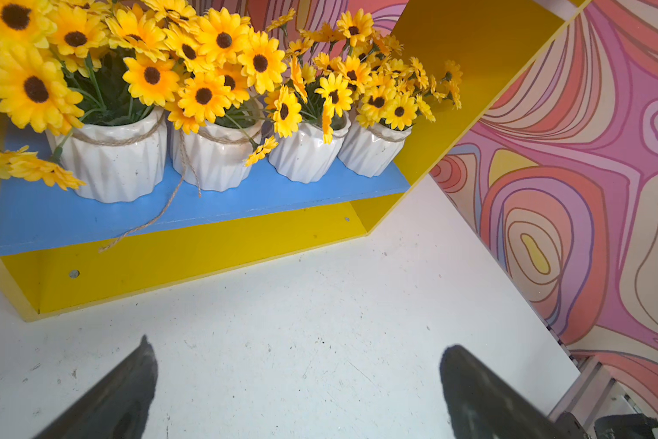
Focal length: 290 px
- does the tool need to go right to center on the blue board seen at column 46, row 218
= No
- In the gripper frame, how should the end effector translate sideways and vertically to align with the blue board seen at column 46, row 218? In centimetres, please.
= left by 20.6, then down by 3.3
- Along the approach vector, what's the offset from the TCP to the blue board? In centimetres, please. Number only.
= 14.2
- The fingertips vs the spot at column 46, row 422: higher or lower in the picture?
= Higher
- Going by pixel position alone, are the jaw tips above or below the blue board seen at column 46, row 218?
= Below
